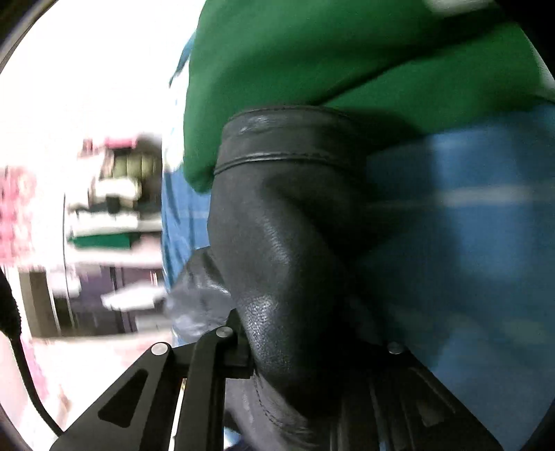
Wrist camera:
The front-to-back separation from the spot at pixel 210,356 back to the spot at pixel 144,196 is 137 centimeters.
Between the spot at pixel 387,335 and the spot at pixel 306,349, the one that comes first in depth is the spot at pixel 306,349.
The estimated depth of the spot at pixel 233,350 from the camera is 8 centimeters.
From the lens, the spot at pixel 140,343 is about 185 centimeters away.
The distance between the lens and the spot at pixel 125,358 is 162 centimeters.
